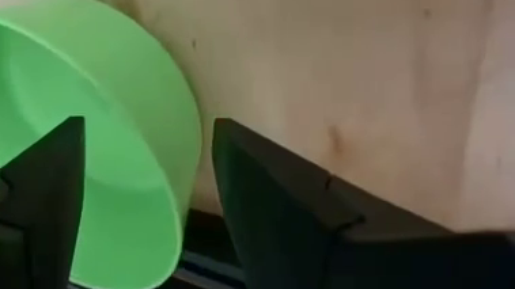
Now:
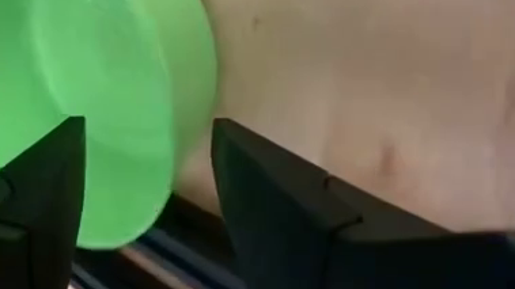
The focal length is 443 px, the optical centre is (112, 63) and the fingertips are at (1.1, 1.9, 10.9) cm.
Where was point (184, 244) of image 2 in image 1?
[193, 252]
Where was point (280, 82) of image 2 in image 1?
[233, 88]
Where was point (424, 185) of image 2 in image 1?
[372, 156]
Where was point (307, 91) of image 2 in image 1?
[258, 93]
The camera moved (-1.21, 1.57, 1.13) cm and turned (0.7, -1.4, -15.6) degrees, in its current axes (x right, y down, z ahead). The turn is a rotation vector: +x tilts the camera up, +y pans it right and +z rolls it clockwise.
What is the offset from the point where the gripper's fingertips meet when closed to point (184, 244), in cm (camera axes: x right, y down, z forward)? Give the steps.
Match in image 1: (193, 252)
Lens distortion: small
Without the rotation = (193, 252) rotated by (-0.7, 1.4, 15.6) degrees = (149, 275)
Disparity in x = 149 - 184 = -35 px
Pixels from centre = 149 - 112 = 37 px
Depth = (focal length · move right - pixels from centre · move ahead) / disparity = (443 · (-1.21) - 37 · 1.13) / (-35) = (-536.03 - 41.81) / (-35) = -577.84 / (-35) = 16.5 cm
Right of the camera = (x - centre x) · depth / focal length = (184 - 112) · 16.5 / 443 = 2.7 cm
Down from the camera = (y - centre y) · depth / focal length = (244 - 63) · 16.5 / 443 = 6.7 cm
From the fingertips = (right, down, depth) - fingertips = (2.7, 6.7, 16.5) - (1.1, 1.9, 10.9) = (1.6, 4.8, 5.6) cm
If I closed now, would that point be between the fingertips? no
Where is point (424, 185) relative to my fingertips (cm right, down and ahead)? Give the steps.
Match in image 1: (372, 156)
Lens distortion: small
Without the rotation = (372, 156) rotated by (-0.7, 1.4, 15.6) degrees = (351, 232)
Disparity in x = 351 - 424 = -73 px
Pixels from centre = 351 - 112 = 239 px
Depth = (focal length · move right - pixels from centre · move ahead) / disparity = (443 · (-1.21) - 239 · 1.13) / (-73) = (-536.03 - 270.07) / (-73) = -806.1 / (-73) = 11.0 cm
Right of the camera ≈ 7.9 cm
Down from the camera ≈ 3.1 cm
From the fingertips = (right, down, depth) - fingertips = (7.9, 3.1, 11.0) - (1.1, 1.9, 10.9) = (6.8, 1.2, 0.1) cm
If I closed now, would that point be between the fingertips? no
